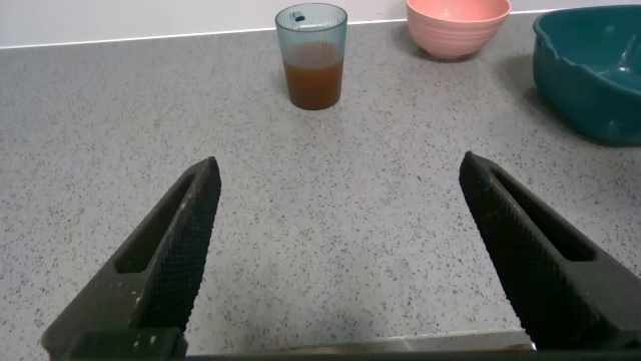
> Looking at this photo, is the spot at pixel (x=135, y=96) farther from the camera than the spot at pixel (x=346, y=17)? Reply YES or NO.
YES
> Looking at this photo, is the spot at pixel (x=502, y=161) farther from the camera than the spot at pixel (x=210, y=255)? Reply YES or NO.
YES
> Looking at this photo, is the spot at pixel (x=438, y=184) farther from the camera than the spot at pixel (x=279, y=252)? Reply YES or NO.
YES
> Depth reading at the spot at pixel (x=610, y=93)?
31.1 centimetres from the camera.
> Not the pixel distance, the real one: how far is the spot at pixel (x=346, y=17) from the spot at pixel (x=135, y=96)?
It's about 32.5 centimetres.
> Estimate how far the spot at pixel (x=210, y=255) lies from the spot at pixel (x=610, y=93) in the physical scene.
The distance is about 40.9 centimetres.
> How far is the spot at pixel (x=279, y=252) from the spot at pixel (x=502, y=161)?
About 25.8 centimetres.
